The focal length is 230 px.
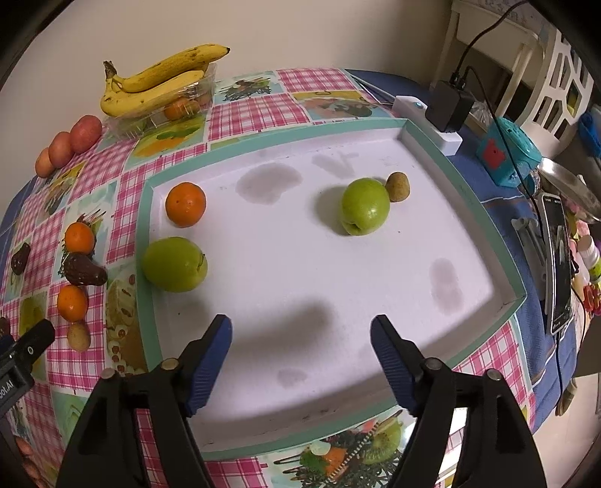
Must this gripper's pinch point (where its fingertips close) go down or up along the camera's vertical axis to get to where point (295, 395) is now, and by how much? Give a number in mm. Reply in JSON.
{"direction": "down", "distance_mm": 55}

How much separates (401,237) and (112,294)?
0.267m

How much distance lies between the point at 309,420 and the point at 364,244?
0.138 meters

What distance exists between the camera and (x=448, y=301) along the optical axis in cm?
15.9

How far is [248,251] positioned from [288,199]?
0.192ft

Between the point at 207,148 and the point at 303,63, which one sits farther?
the point at 303,63

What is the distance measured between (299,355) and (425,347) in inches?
3.74

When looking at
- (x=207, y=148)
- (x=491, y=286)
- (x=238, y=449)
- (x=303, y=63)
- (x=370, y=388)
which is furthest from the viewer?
(x=303, y=63)

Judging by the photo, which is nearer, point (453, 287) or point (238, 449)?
point (238, 449)

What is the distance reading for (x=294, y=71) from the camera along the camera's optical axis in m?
0.338

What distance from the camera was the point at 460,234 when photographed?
0.609 feet

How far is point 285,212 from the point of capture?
19.1 cm

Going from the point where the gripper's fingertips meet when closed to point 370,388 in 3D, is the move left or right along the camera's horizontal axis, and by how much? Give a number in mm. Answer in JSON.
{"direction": "right", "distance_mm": 48}

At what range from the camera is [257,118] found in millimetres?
250

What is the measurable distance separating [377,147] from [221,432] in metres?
0.307

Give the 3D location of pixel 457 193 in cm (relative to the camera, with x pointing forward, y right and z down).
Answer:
(19.1, 16.4, -6.6)

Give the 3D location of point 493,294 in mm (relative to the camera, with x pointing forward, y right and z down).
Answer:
(161, 186, 36)

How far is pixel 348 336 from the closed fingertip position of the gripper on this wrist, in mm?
43

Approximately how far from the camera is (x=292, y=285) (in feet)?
0.542

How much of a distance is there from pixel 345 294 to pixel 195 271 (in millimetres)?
105

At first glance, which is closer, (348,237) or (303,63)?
(348,237)

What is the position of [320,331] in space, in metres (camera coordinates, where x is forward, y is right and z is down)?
(0.152, 0.015, 0.051)

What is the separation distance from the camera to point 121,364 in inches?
5.31

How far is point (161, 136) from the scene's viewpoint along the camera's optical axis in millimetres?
251

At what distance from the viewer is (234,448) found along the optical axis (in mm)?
107

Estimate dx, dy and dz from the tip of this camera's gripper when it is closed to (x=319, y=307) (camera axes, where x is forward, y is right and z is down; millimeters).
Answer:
(29, 13, -1)

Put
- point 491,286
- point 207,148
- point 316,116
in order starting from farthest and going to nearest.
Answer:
point 316,116 > point 207,148 > point 491,286
